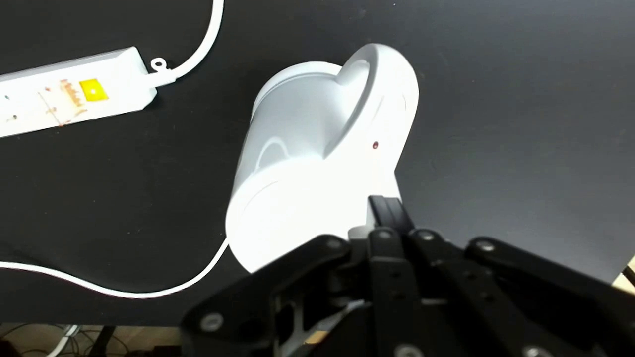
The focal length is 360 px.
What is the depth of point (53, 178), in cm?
42.9
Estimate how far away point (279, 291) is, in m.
0.10
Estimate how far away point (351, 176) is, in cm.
21.3
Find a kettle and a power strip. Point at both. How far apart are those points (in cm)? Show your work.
Kettle: pixel (334, 110), depth ≈ 26.0 cm
Power strip: pixel (76, 90), depth ≈ 33.2 cm
Offset in the image plane ≈ 23.4 cm
Depth offset = 33.2 − 26.0 = 7.2 cm
Straight-line distance = √(offset in the image plane² + depth offset²) = √(23.4² + 7.2²) = 24.5 cm
